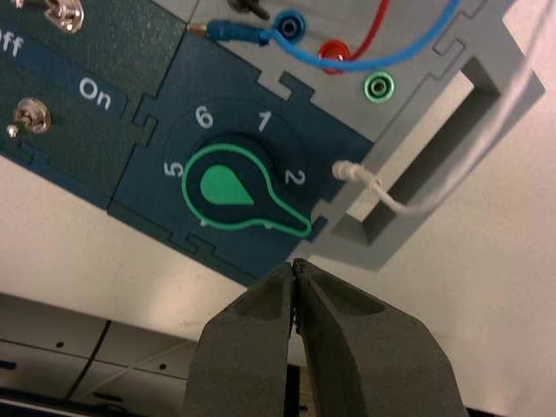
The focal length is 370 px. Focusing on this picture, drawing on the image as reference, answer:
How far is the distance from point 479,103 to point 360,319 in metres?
0.14

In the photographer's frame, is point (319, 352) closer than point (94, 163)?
Yes

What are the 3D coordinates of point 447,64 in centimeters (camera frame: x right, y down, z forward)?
(7.3, -6.2, 15.8)

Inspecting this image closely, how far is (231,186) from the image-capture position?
0.17 meters

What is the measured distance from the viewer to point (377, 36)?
0.15 metres

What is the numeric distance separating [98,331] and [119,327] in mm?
33

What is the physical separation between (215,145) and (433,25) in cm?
10.3

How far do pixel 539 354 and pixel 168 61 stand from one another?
38.9 centimetres

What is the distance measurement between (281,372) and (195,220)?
141 mm

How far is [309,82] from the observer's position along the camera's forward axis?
165 millimetres

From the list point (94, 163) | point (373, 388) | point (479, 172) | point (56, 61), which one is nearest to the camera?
point (373, 388)

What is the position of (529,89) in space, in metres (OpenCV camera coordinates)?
(0.109, -0.052, 0.160)

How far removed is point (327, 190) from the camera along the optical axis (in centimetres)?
18.8

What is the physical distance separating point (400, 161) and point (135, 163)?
0.18m

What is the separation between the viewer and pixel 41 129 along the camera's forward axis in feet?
0.60

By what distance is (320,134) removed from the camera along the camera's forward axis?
0.17m

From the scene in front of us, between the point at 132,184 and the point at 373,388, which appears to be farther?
the point at 132,184

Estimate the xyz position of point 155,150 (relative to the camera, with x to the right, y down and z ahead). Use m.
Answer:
(-0.062, -0.029, 0.185)

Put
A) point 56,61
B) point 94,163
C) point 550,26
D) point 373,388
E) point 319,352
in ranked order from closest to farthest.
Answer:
point 373,388, point 319,352, point 56,61, point 94,163, point 550,26

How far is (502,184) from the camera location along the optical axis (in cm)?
26.7

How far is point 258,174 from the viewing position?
0.548 ft

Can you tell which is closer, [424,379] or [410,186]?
[424,379]

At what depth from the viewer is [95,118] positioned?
18.0cm
